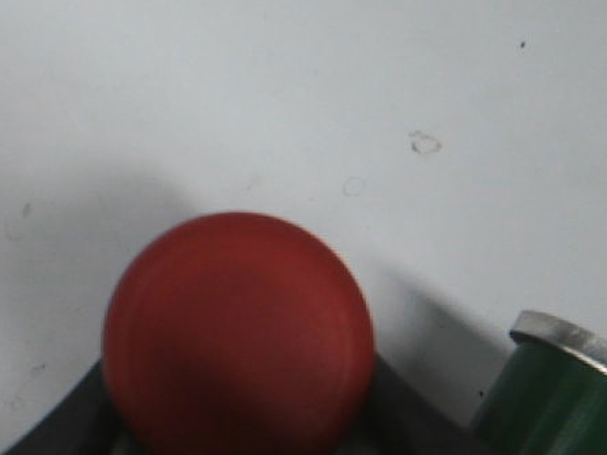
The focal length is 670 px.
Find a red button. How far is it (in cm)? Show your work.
Position in the image: (240, 338)
Endpoints: (116, 290), (357, 410)
Apparent size = sqrt((357 - 116)^2 + (410 - 290)^2) = 269 px
Real size: about 3.8 cm
Distance = focal length * real size / apparent size = 670 * 3.8 / 269 = 9.5 cm
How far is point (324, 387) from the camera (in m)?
0.09
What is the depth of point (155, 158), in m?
0.17
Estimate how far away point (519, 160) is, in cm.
18.9
